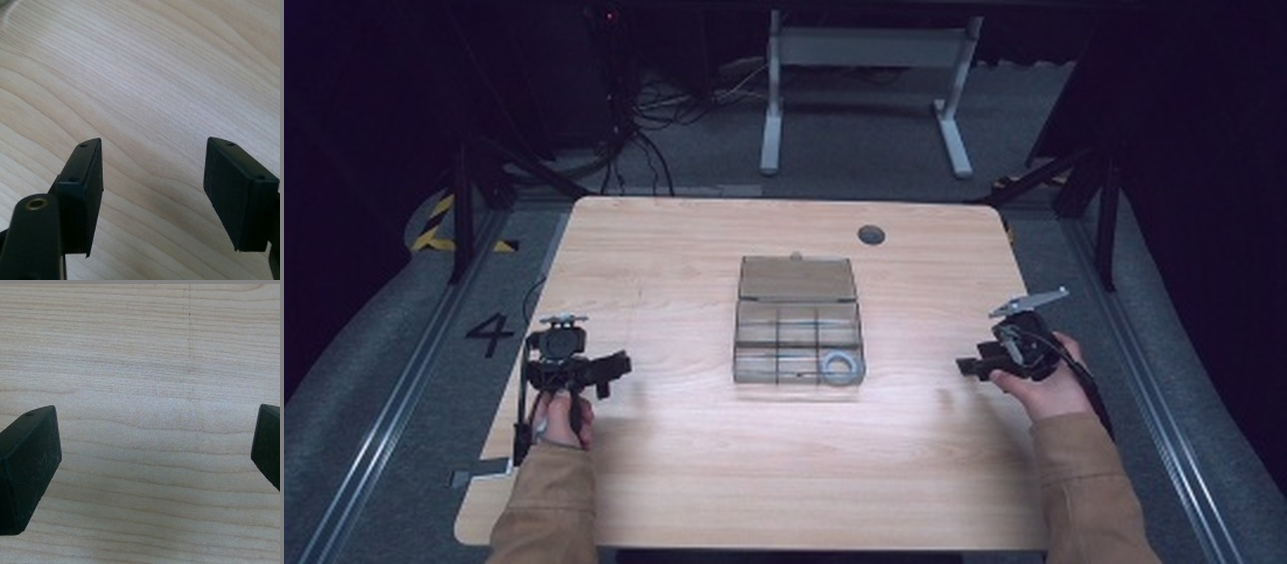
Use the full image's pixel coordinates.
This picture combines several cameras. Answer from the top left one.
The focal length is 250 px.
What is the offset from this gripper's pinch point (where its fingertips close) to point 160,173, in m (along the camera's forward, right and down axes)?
(0.033, 0.006, 0.013)

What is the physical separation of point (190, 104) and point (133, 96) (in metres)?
0.036

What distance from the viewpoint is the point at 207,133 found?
15.1cm

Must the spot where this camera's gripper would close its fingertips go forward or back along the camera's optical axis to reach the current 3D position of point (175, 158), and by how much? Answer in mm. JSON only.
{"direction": "forward", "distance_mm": 36}

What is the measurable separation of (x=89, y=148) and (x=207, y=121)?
0.281ft

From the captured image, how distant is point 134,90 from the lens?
0.160m

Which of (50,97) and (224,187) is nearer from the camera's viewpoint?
(224,187)

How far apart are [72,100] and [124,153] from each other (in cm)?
4.7

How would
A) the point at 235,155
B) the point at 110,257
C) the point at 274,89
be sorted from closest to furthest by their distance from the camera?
the point at 235,155, the point at 110,257, the point at 274,89

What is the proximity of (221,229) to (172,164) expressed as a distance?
1.70 inches

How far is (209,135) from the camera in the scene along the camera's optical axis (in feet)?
0.497

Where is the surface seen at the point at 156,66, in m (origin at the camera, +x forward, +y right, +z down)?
(0.164, 0.011, -0.047)

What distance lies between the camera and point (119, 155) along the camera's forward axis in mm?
149

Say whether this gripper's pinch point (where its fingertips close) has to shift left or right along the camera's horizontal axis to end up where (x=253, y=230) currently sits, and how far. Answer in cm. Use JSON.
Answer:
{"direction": "right", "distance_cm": 2.8}

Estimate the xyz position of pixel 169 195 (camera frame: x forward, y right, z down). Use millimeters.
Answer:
(143, 17, 31)

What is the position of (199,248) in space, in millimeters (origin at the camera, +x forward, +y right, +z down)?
(135, 32, 58)

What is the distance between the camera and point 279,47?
0.166 meters

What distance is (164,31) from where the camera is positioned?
17.2cm

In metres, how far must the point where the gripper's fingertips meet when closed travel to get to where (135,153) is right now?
0.038

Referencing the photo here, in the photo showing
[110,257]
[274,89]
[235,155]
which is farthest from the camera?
[274,89]

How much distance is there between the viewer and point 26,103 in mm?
160

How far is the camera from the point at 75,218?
0.072 metres

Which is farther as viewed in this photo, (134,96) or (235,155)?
(134,96)

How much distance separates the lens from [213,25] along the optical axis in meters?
0.172

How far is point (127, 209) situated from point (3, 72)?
0.397ft

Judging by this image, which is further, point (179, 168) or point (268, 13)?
point (268, 13)

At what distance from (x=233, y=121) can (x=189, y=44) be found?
5.9cm
